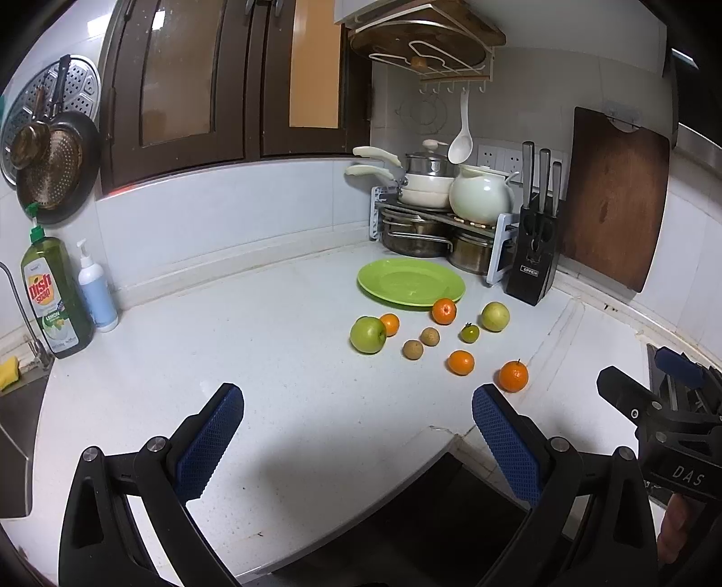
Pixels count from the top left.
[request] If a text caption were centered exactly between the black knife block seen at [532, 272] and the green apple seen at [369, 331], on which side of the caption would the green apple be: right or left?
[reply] Left.
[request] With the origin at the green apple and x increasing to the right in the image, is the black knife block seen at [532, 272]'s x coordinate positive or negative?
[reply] Positive.
